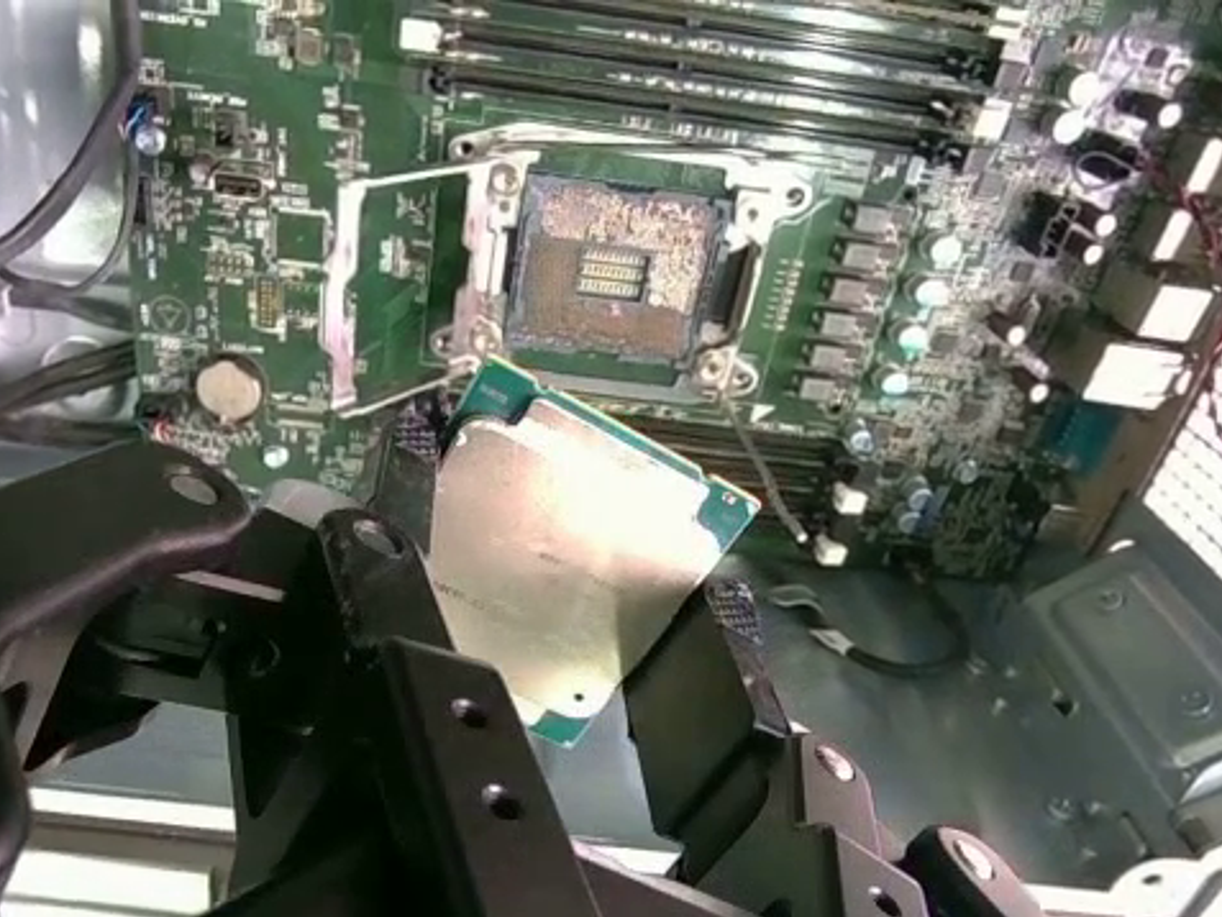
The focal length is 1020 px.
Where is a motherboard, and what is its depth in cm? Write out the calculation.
Position in the image: (864, 249)
Edge pixels: (134, 289), (1215, 289)
Apparent size = 1215 - 134 = 1081 px
Physical size ≈ 30.6 cm
Depth = focal length × physical size / apparent size = 1020 × 30.6 / 1081 = 28.9 cm
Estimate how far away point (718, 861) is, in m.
0.12
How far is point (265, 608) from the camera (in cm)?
10.9
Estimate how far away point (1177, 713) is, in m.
0.25
